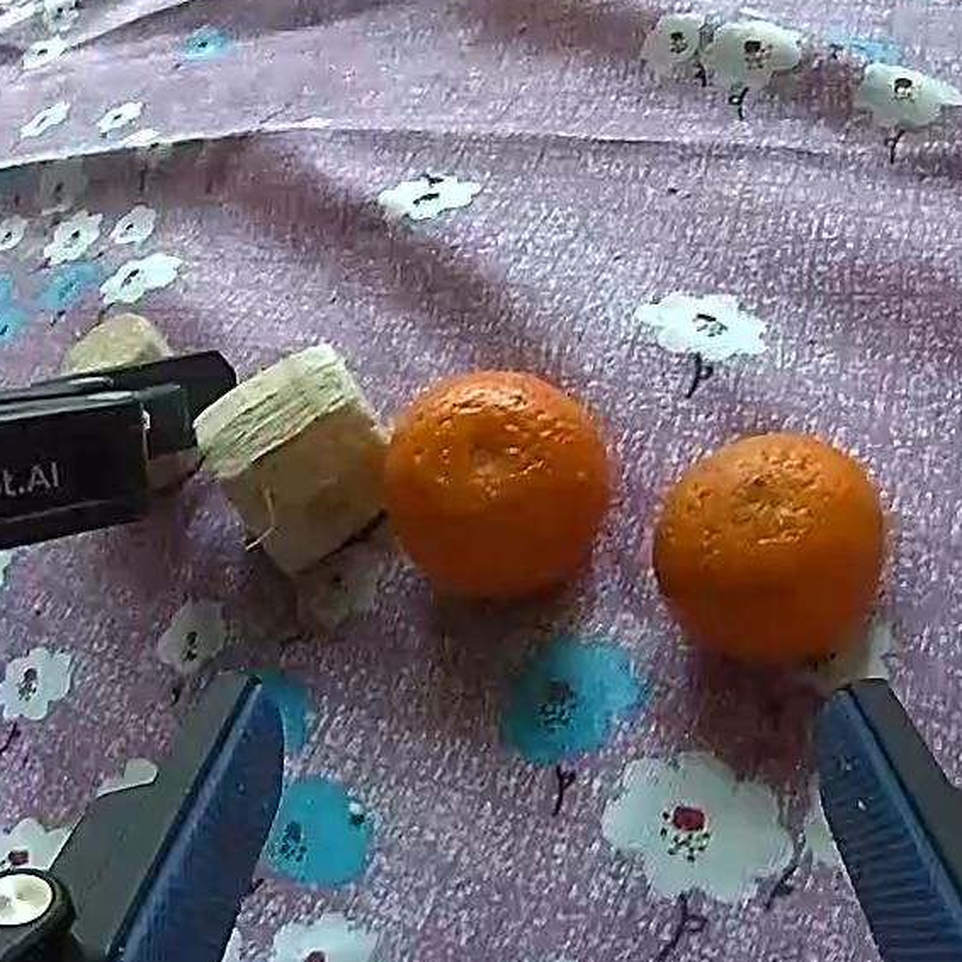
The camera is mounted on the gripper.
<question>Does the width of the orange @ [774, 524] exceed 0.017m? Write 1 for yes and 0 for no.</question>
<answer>1</answer>
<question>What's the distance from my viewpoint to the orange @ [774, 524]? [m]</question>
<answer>0.142</answer>
